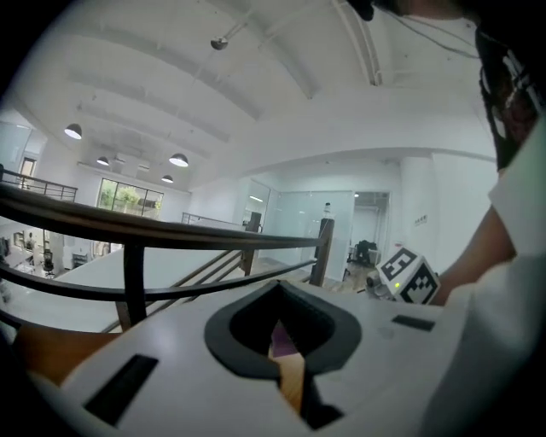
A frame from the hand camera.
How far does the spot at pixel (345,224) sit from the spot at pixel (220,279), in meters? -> 3.12 meters
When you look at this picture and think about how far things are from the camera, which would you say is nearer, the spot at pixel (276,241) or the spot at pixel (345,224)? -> the spot at pixel (276,241)
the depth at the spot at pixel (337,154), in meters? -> 1.58 meters
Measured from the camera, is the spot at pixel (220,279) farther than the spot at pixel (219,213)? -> no
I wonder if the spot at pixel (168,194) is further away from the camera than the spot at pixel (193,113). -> yes
